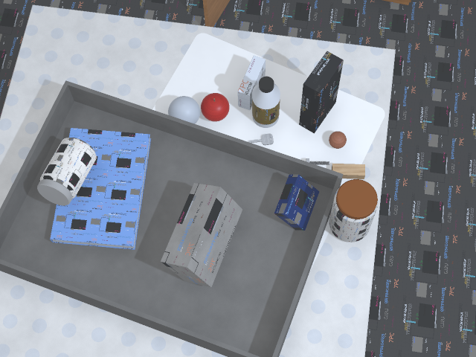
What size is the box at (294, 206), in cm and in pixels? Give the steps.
Real span ≈ 9.5 cm
Opposite edges: (288, 224), (305, 180)
Apparent span = √((305 - 288)² + (224 - 180)²) = 47 px
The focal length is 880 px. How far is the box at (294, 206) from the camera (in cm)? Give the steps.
Depth = focal length × real span / apparent span = 880 × 9.5 / 47 = 177.9 cm
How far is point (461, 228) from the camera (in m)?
2.679
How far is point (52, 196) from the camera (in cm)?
170.6
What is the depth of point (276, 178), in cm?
178.9
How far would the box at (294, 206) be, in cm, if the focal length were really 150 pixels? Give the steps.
Depth = focal length × real span / apparent span = 150 × 9.5 / 47 = 30.3 cm
